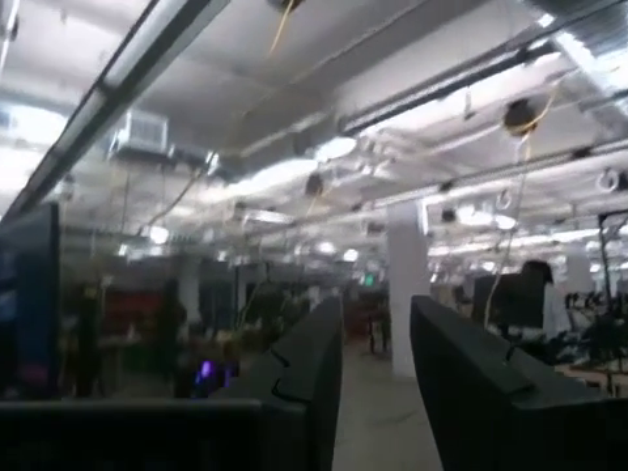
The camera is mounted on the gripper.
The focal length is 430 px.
Q: Let me know the depth of the spot at pixel x=365, y=98. Measure in metres. Reply in plain English.
A: The camera's distance to the spot at pixel x=365, y=98 comes out to 3.45 m.
Q: Quick one: depth of the spot at pixel x=440, y=62, in metres? Reply in plain English.
A: From the viewpoint of this photo, the spot at pixel x=440, y=62 is 2.97 m away.
Q: whats closer to the camera the spot at pixel x=109, y=148 or the spot at pixel x=486, y=372
Reply in plain English.
A: Depth-wise, of the spot at pixel x=109, y=148 and the spot at pixel x=486, y=372, the nearer is the spot at pixel x=486, y=372.
Q: need distance the spot at pixel x=211, y=213 to the spot at pixel x=35, y=136
Measure in metres. Reply in plain English.
A: The spot at pixel x=211, y=213 and the spot at pixel x=35, y=136 sit about 2.13 m from each other.
Q: The spot at pixel x=236, y=88 is how far from the camera, in metres? Reply in plain English.
A: In camera coordinates, the spot at pixel x=236, y=88 has a depth of 3.42 m.
Q: What distance separates the spot at pixel x=35, y=136 from the camera, in metres? Reply in plain English.
A: The spot at pixel x=35, y=136 appears at a camera distance of 3.64 m.
Q: What's the distance to the spot at pixel x=211, y=213 from the camera position, in metres? Reply in plain English.
A: Measured from the camera, the spot at pixel x=211, y=213 is 5.42 m away.
